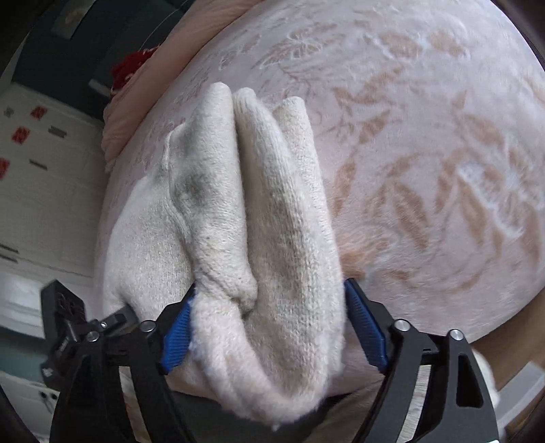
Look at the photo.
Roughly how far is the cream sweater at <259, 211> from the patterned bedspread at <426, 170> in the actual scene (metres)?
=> ~0.10 metres
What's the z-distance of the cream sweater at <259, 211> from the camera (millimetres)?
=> ~115 millimetres
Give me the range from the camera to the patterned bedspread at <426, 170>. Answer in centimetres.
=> ~10 centimetres
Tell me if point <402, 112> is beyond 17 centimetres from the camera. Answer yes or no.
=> no
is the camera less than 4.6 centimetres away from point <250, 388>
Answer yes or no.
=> no
